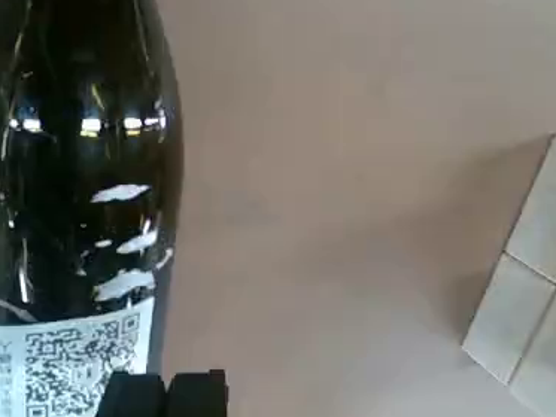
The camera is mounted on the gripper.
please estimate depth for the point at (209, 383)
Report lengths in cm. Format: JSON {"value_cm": 13.7}
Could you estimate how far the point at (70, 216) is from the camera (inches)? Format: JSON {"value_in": 6.9}
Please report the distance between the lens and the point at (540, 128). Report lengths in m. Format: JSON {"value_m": 0.425}
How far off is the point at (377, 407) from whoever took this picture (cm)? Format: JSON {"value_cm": 50.0}
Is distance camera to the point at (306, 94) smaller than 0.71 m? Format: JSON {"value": true}
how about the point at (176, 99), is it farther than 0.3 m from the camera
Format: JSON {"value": false}
